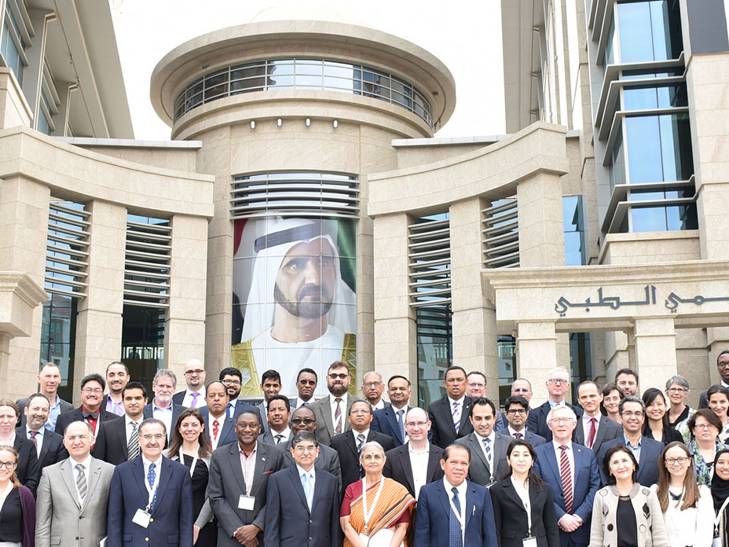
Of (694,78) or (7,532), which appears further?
(694,78)

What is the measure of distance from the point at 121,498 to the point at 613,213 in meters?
19.3

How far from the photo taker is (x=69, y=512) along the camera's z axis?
236 inches

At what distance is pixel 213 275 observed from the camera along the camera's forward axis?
2639 centimetres

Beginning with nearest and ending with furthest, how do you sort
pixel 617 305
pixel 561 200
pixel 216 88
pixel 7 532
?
pixel 7 532, pixel 617 305, pixel 561 200, pixel 216 88

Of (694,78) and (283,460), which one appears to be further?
(694,78)

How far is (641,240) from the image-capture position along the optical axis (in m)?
20.6

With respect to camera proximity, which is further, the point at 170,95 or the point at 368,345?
the point at 170,95

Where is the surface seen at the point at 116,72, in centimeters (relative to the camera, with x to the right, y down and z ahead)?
(-1203, -969, 4075)

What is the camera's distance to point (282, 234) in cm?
2617

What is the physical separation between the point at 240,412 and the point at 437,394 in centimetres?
1837

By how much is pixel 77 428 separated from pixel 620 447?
4106 millimetres

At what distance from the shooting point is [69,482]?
6.11 metres

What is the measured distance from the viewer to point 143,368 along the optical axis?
25.0 metres

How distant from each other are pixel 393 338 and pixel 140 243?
26.6 feet

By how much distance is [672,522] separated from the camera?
619cm

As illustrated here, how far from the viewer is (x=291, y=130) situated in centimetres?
2727

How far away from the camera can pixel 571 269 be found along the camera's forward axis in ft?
59.0

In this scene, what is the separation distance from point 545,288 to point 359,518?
1259 centimetres

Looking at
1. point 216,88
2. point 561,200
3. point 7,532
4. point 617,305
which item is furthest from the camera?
point 216,88

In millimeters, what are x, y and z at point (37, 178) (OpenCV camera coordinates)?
(-9134, -2647, 23261)

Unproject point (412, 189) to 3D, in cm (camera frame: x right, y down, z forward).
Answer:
(142, -248, 2478)

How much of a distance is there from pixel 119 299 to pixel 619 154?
569 inches
